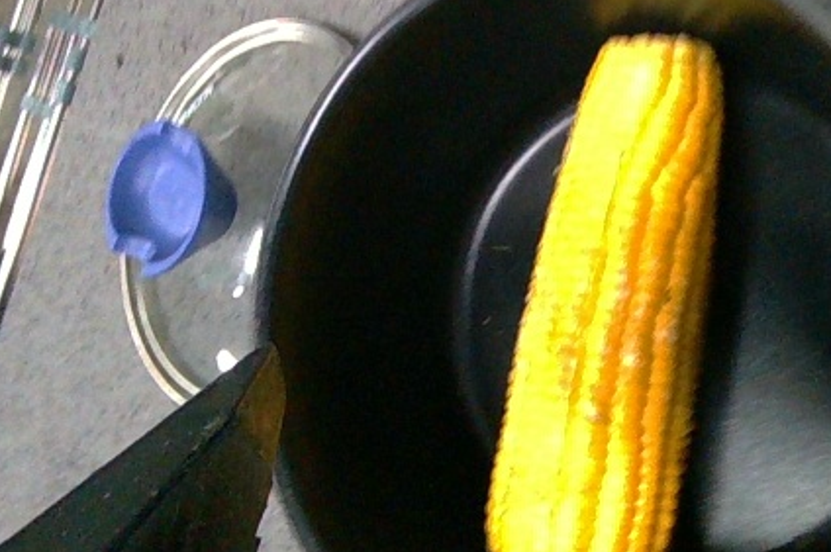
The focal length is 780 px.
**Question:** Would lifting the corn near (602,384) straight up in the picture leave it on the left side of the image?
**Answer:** No.

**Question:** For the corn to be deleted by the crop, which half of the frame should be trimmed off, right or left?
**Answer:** Right.

